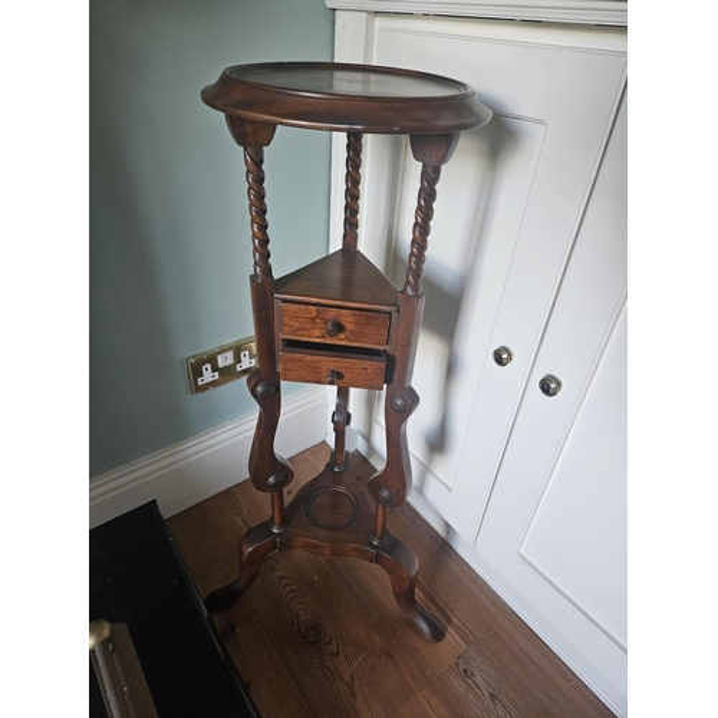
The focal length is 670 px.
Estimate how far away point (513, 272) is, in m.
0.892
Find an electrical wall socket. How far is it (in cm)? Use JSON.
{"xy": [221, 365], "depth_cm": 115.7}
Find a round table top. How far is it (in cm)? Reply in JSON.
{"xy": [346, 99], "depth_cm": 65.4}
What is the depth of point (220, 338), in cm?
113.4
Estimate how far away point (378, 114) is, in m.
0.653
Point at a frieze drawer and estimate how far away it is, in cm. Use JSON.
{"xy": [333, 325], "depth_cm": 79.9}
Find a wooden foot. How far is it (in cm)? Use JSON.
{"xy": [407, 586], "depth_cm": 103.9}
